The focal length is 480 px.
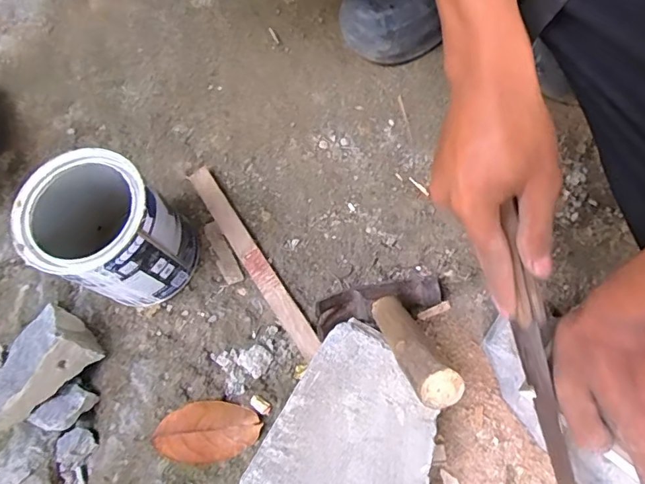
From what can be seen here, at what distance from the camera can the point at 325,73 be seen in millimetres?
586

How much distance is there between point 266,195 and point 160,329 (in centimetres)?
17.8

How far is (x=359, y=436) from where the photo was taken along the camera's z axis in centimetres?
37.3

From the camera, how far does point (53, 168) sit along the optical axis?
42.1cm

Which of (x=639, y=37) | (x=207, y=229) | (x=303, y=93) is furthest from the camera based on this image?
(x=303, y=93)

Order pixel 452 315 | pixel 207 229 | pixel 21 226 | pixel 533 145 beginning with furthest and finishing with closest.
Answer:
pixel 207 229 > pixel 452 315 > pixel 21 226 > pixel 533 145

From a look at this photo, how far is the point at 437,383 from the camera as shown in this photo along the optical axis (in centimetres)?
27.8

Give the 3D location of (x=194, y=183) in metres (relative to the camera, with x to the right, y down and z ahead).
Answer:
(-0.138, -0.064, 0.529)

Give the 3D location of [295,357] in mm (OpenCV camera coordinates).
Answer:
(-27, 117, 488)

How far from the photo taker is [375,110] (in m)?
0.563

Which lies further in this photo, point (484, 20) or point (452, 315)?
point (452, 315)

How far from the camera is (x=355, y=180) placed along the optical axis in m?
0.537

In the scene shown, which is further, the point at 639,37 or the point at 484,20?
the point at 639,37

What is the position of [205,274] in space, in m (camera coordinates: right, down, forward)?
(-0.122, 0.034, 0.510)

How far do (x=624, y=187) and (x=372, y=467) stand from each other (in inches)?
10.99

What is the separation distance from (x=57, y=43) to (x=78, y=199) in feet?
0.960

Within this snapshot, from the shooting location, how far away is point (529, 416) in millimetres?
398

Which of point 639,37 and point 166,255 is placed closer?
point 639,37

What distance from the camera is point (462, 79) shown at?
28.9cm

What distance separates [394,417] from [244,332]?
0.185m

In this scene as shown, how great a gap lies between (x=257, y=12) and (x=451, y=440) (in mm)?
552

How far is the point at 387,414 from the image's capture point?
37.8cm

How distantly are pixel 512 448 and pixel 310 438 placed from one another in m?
0.192
